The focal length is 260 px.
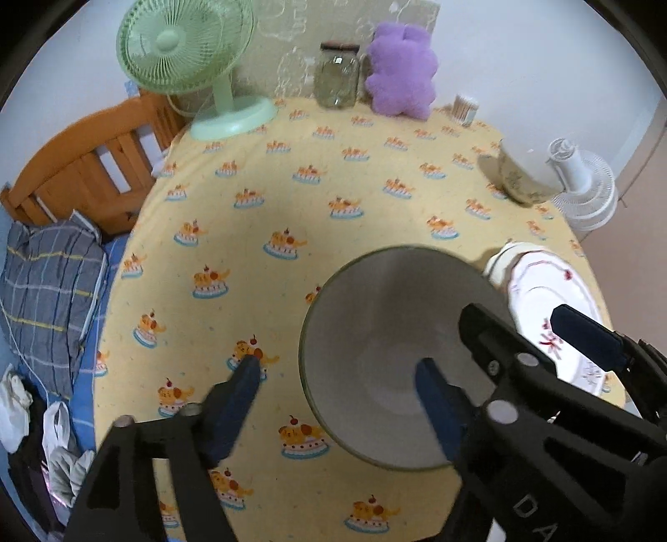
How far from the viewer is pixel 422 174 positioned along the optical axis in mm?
322

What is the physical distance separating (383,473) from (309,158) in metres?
0.37

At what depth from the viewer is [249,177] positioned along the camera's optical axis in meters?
0.30

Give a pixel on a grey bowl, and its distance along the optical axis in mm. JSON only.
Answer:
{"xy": [396, 334], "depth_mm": 164}

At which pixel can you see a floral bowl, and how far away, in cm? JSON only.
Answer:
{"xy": [517, 175], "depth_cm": 26.9}

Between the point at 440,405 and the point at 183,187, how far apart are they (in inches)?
14.65

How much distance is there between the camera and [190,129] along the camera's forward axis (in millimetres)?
361

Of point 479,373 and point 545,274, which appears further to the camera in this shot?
point 545,274

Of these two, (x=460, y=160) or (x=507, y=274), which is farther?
(x=460, y=160)

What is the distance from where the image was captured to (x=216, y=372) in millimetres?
191

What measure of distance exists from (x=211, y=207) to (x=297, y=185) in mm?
109

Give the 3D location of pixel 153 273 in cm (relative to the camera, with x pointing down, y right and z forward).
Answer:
(-1.9, -19.9, 22.7)

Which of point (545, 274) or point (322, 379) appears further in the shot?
point (545, 274)

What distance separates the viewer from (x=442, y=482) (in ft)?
0.51

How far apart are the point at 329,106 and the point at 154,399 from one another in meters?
0.53

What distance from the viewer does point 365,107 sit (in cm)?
41.8

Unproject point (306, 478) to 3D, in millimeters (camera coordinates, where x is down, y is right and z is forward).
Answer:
(144, -23, 158)

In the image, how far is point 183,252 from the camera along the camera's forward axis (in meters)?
0.24

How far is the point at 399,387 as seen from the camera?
0.15 meters
